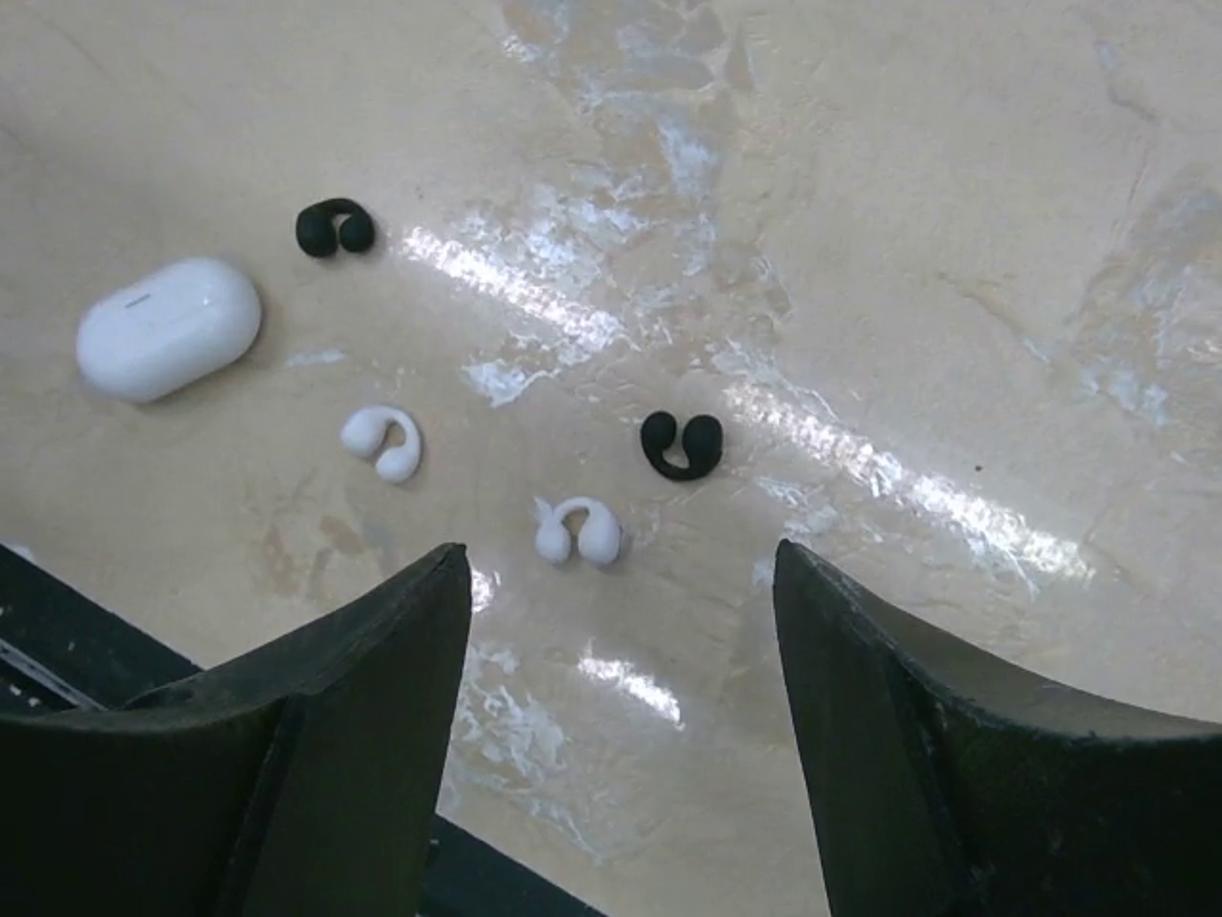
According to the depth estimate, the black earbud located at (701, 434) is 23.8cm from the camera.
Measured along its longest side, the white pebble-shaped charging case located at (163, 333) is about 6.5cm.
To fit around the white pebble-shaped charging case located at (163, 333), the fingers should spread 3.9cm.
